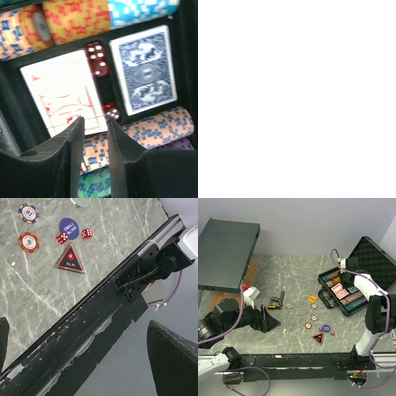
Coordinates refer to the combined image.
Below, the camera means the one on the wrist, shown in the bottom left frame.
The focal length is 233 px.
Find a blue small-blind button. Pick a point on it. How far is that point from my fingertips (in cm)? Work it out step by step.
Where the fingertips would meet: at (77, 323), depth ≈ 14.9 cm
Blue small-blind button: at (68, 227), depth ≈ 49.3 cm
Ahead = object depth − fingertip depth = 49.3 − 14.9 = 34.4 cm
Right of the fingertips ≈ -3.3 cm
Down from the fingertips ≈ -16.2 cm
Straight-line distance = √(ahead² + right² + down²) = √(34.4² + (-3.3)² + (-16.2)²) = 38.2 cm
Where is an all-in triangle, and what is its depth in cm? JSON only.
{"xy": [69, 260], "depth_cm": 47.7}
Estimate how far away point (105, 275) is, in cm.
53.7
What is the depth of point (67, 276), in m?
0.476
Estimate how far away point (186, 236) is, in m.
0.448
